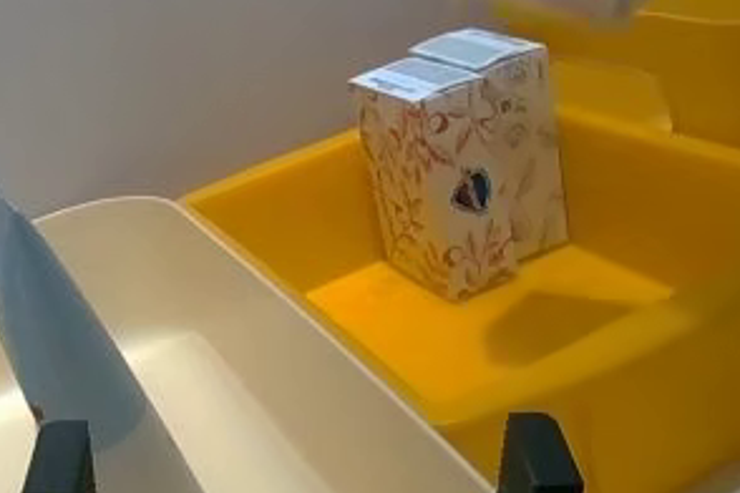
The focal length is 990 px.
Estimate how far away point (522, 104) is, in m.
0.44
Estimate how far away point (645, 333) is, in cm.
27.5
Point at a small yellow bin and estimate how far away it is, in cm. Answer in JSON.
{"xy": [695, 323], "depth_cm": 27.7}
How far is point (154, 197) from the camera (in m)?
0.46
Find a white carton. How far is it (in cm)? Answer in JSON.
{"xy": [514, 71], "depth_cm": 43.0}
